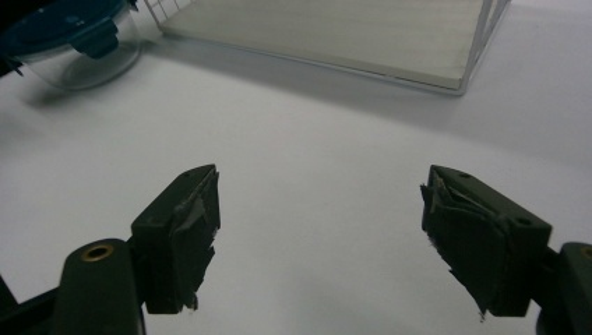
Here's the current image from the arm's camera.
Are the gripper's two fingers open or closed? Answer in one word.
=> Open
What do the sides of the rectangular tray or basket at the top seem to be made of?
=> White wire, probably coated metal
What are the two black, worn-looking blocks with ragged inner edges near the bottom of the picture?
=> The gripper's fingers
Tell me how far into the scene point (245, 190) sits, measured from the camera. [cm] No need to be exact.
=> 23
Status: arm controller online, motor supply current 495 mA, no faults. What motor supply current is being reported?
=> 495 mA
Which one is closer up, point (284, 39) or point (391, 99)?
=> point (391, 99)
